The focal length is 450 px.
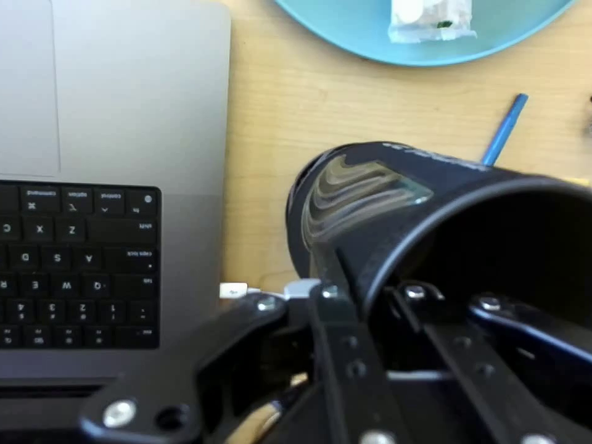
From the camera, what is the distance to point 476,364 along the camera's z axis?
9.4cm

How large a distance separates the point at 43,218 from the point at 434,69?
0.258 m

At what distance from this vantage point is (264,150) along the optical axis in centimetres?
28.8

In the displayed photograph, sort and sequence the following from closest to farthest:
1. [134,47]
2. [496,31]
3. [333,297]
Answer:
[333,297] → [134,47] → [496,31]

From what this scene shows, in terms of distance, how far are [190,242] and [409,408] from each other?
0.212 m

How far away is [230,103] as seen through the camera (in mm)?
276

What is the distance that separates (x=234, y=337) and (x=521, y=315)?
7.3 centimetres

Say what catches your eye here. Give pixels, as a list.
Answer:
- thermos [357, 203]

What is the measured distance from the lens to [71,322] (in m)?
0.279

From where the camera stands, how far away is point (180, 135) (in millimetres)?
263

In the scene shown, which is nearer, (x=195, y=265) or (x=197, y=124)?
(x=197, y=124)

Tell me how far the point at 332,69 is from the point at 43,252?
0.209 meters

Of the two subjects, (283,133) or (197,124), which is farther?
(283,133)

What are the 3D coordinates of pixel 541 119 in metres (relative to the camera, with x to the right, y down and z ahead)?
(0.164, -0.069, 0.318)

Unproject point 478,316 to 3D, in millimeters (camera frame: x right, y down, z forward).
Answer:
(46, 24, 120)

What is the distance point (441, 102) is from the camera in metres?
0.301

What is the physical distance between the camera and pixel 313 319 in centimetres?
11.3

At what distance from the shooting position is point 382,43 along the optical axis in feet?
0.898
